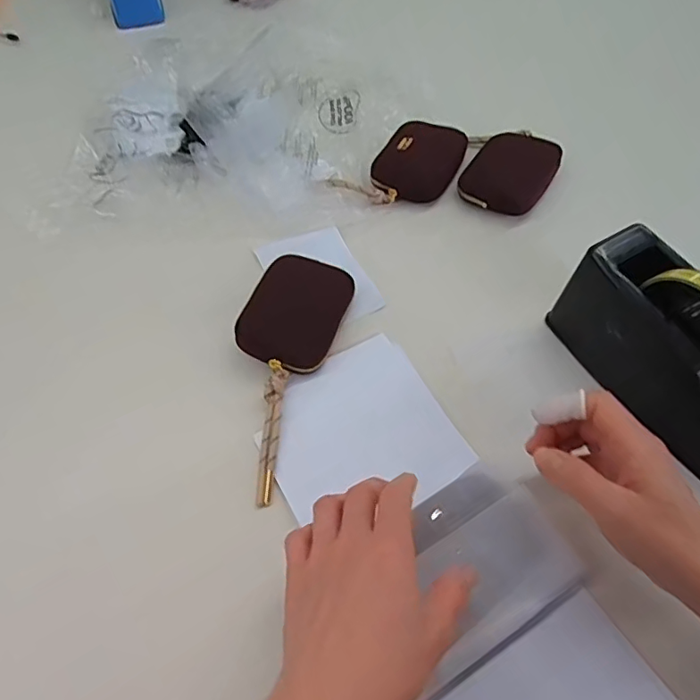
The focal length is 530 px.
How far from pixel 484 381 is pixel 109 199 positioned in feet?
1.413

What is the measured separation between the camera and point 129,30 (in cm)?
77.6

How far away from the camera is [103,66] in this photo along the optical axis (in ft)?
2.336

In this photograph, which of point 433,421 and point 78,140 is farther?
point 78,140

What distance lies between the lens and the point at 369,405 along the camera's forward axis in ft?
1.379

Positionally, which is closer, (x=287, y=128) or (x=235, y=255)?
(x=235, y=255)

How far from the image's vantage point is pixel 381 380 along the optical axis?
0.430 m

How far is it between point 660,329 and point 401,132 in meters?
0.347

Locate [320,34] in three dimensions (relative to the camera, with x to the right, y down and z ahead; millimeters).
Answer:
(-35, -368, 617)

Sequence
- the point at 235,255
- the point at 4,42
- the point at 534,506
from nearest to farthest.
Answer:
the point at 534,506, the point at 235,255, the point at 4,42

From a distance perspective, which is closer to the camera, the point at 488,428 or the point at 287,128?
the point at 488,428

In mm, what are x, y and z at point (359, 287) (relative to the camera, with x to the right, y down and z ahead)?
(9, -58, 489)

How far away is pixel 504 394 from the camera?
0.434 metres

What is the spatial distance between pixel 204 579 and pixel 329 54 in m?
0.577

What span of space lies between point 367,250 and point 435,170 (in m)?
0.124

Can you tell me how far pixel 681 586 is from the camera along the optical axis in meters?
0.292

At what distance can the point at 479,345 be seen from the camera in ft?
1.516

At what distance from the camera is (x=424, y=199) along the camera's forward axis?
0.556 m

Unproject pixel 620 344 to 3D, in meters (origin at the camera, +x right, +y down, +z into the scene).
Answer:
(0.203, -0.004, 0.398)

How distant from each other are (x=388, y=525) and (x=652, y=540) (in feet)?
0.475

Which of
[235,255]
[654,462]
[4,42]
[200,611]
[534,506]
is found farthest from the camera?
[4,42]

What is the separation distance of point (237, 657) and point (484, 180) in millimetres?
481

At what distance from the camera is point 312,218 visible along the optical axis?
0.531m
